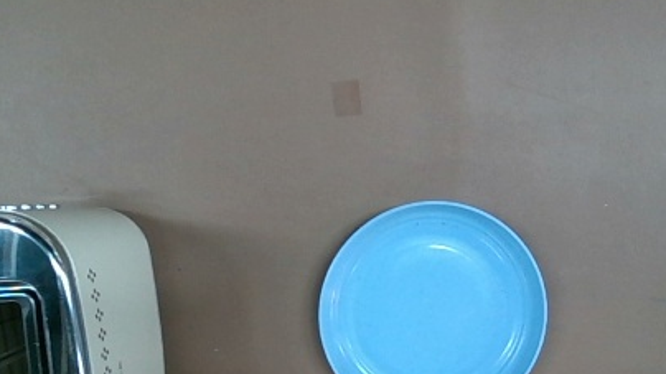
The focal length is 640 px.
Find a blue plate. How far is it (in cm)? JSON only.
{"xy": [431, 297], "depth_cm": 56.7}
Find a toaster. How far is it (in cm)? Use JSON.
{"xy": [35, 292], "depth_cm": 38.3}
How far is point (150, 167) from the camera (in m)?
0.553
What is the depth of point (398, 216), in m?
0.547
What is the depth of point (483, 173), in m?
0.563
